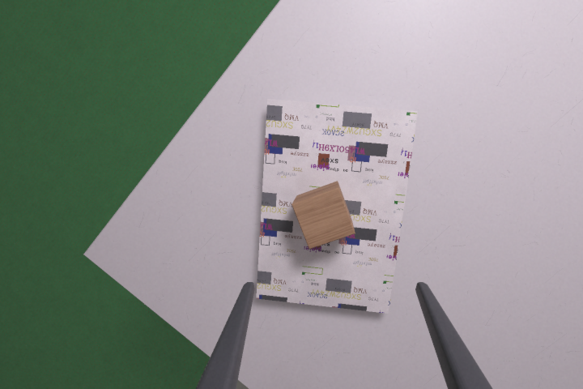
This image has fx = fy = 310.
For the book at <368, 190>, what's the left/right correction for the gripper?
Right by 4.8cm

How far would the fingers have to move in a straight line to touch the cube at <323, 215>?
Approximately 15.3cm

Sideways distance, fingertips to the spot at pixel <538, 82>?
Right by 21.9cm

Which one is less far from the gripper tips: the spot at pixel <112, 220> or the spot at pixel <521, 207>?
The spot at pixel <521, 207>

